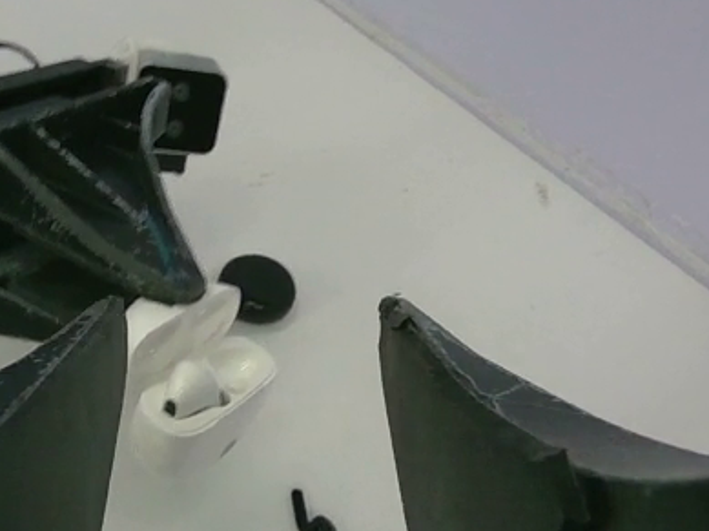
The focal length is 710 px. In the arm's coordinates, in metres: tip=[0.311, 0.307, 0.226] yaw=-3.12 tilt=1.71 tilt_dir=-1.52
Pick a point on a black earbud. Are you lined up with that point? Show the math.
Black earbud: at (318, 530)
Spot straight below the gripper: (211, 447)
Gap right in the picture ~ 0.073 m
Gap up in the picture ~ 0.053 m, ignoring height (the point only appears below the landing spot because of the viewpoint)
Picture right, in the arm's axes = (cos(yaw), sin(yaw)) = (cos(-3.12), sin(-3.12)) = (-1.000, -0.022)
Picture up, in the arm's axes = (-sin(yaw), cos(yaw)) = (0.022, -1.000)
Move = gap right * picture right + gap up * picture up = 0.073 * (-1.000, -0.022) + 0.053 * (0.022, -1.000) = (-0.072, -0.055) m
Target = tip + move = (0.311, 0.307) + (-0.072, -0.055) = (0.239, 0.252) m
Length of the move = sqrt((-0.072)**2 + (-0.055)**2) = 0.091 m
Lined up (within 0.02 m)? 0.091 >= 0.02, so no
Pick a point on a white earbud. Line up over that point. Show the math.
White earbud: at (192, 387)
Spot straight below the gripper: (211, 447)
Gap right in the picture ~ -0.007 m
Gap up in the picture ~ 0.011 m
Picture right, in the arm's axes = (cos(yaw), sin(yaw)) = (cos(-3.12), sin(-3.12)) = (-1.000, -0.022)
Picture up, in the arm's axes = (-sin(yaw), cos(yaw)) = (0.022, -1.000)
Move = gap right * picture right + gap up * picture up = -0.007 * (-1.000, -0.022) + 0.011 * (0.022, -1.000) = (0.007, -0.011) m
Target = tip + move = (0.311, 0.307) + (0.007, -0.011) = (0.318, 0.296) m
Length of the move = sqrt(0.007**2 + (-0.011)**2) = 0.013 m
Already lined up (within 0.02 m)? 0.013 < 0.02, so yes
